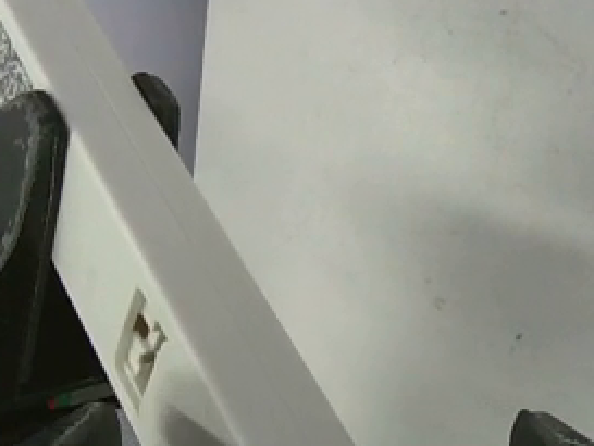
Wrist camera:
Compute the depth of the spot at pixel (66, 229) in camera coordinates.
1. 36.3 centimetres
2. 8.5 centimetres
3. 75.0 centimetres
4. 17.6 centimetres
4
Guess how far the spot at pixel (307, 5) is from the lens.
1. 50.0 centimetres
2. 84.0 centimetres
1
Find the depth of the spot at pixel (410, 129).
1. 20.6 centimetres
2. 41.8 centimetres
2
